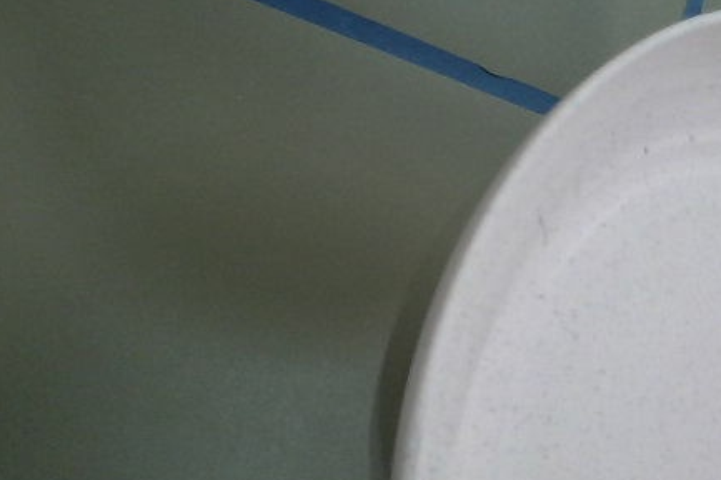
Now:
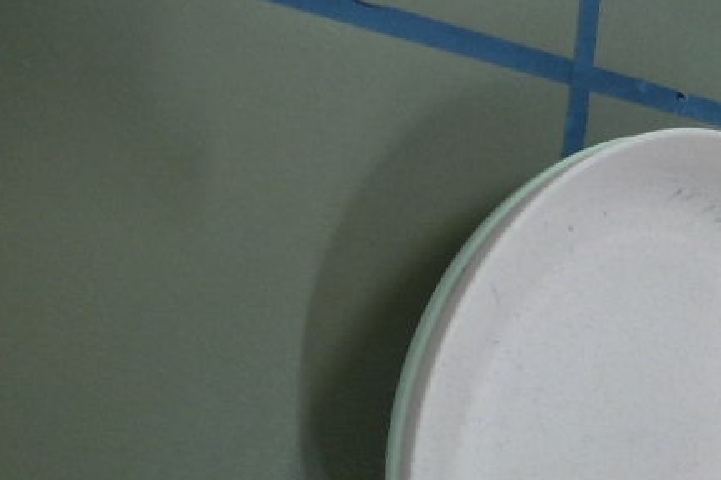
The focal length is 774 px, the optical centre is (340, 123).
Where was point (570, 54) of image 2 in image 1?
hidden
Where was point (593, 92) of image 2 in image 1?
hidden
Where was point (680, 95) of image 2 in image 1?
out of view
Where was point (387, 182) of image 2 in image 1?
hidden
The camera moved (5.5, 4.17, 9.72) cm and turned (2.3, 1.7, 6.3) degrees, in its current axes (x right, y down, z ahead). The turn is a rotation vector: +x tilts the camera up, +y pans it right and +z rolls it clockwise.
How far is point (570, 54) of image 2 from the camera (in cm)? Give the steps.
In image 1: hidden, so can't triangulate
Estimated depth: about 28.0 cm
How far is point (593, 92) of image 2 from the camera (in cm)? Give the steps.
In image 1: hidden, so can't triangulate
Estimated depth: about 28.4 cm
